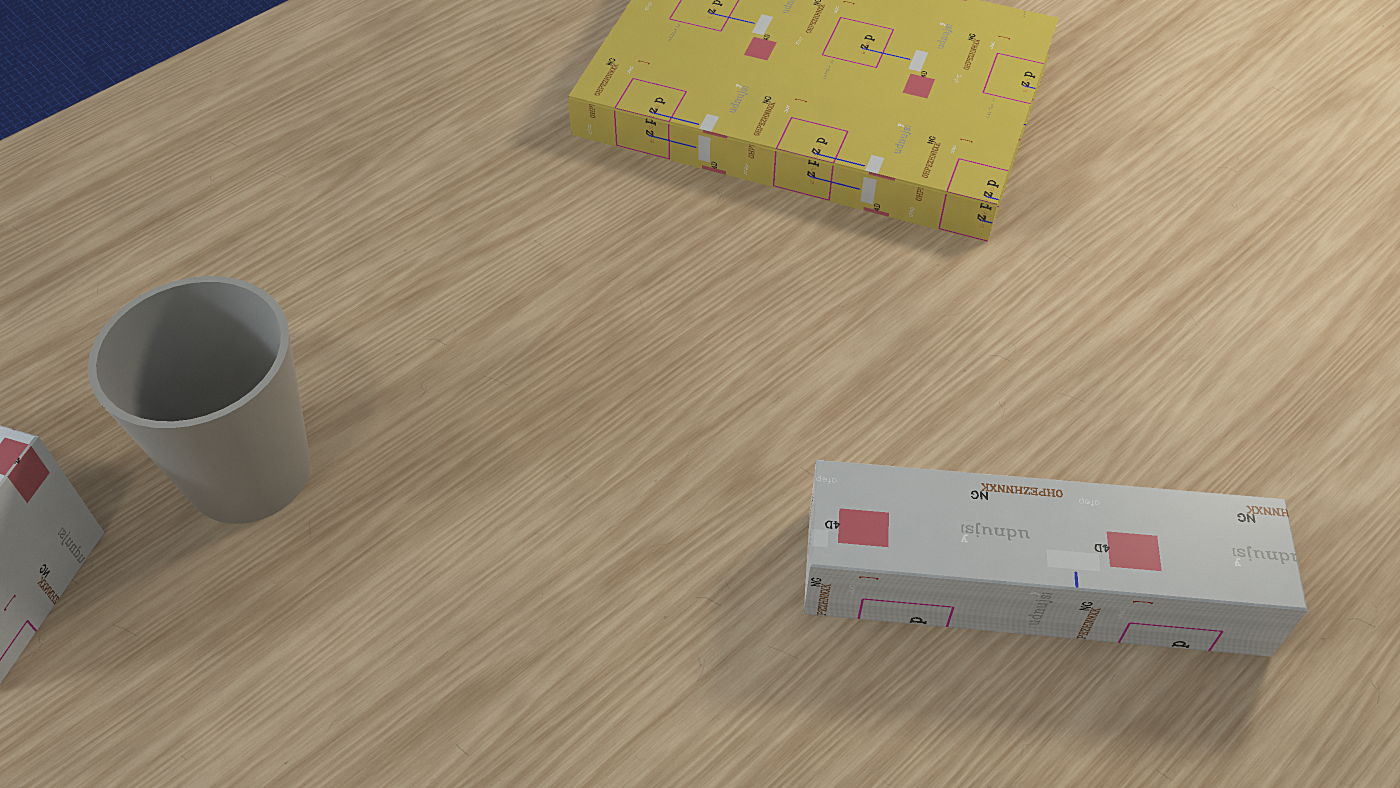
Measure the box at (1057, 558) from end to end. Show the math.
Physical size ≈ 17.9 cm
Edge pixels: (808, 538), (1300, 579)
Size in the image = √((1300 - 808)² + (579 - 538)²) = 494 px
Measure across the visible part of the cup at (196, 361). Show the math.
Physical size ≈ 9.7 cm
Edge pixels: (137, 297), (305, 480)
Size in the image = √((305 - 137)² + (480 - 297)²) = 248 px
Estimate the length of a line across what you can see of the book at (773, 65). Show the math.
Physical size ≈ 21.9 cm
Edge pixels: (615, 24), (1023, 130)
Size in the image = √((1023 - 615)² + (130 - 24)²) = 422 px
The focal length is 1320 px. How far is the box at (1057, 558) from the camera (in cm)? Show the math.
Depth = focal length · physical size / size in the image = 1320 · 17.9 / 494 = 47.8 cm
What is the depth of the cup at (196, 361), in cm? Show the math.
Depth = focal length · physical size / size in the image = 1320 · 9.7 / 248 = 51.6 cm
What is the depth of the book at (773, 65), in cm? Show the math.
Depth = focal length · physical size / size in the image = 1320 · 21.9 / 422 = 68.5 cm
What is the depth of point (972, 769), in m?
0.48
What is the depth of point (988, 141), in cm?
64.2
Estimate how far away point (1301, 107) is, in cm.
69.5
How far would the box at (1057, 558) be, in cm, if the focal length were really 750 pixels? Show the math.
Depth = focal length · physical size / size in the image = 750 · 17.9 / 494 = 27.2 cm
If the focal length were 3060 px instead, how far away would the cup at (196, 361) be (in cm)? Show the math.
Depth = focal length · physical size / size in the image = 3060 · 9.7 / 248 = 119.7 cm
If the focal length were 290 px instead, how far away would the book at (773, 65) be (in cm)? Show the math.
Depth = focal length · physical size / size in the image = 290 · 21.9 / 422 = 15.0 cm
